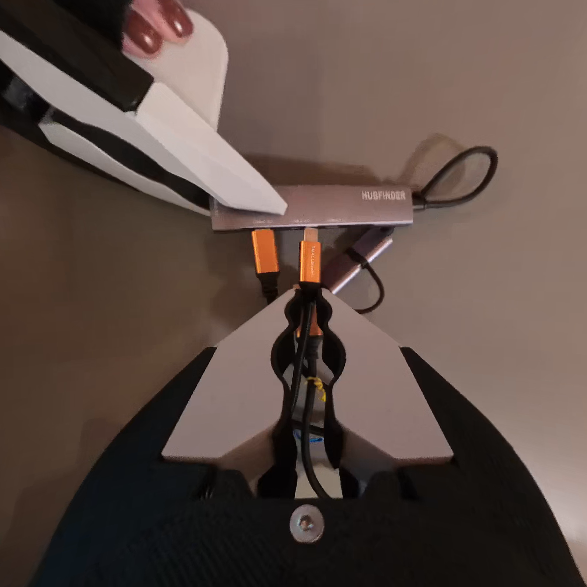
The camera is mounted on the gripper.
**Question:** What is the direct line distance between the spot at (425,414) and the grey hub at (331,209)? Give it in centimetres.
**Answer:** 10.9

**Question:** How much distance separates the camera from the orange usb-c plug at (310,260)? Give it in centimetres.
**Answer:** 14.9

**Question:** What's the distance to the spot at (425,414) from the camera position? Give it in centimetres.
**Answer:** 7.0

